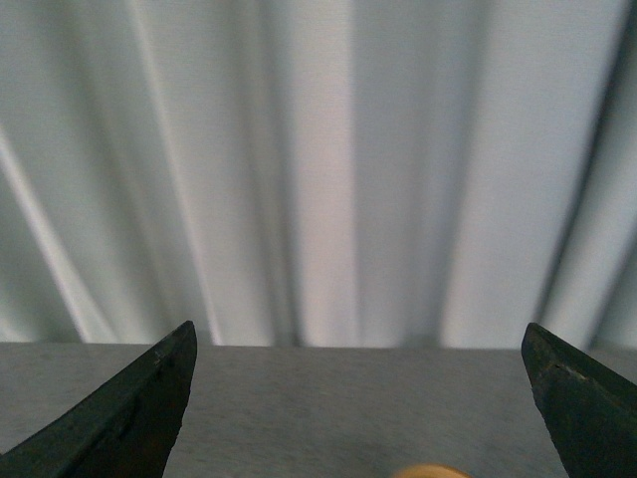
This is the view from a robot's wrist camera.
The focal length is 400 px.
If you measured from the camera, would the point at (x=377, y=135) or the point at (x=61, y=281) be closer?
The point at (x=377, y=135)

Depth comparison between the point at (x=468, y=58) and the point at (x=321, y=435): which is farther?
The point at (x=321, y=435)

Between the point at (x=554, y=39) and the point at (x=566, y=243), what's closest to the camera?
The point at (x=554, y=39)

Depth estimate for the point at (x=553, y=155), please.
0.372 m

